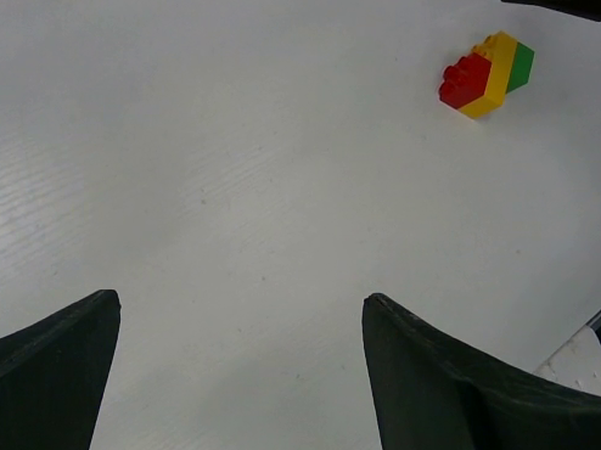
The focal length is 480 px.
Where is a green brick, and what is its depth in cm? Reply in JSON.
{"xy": [524, 55], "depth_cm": 38.9}
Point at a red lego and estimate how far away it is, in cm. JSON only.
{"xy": [466, 79], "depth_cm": 37.4}
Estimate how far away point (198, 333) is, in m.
0.317
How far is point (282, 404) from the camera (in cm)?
33.0
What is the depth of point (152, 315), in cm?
30.9
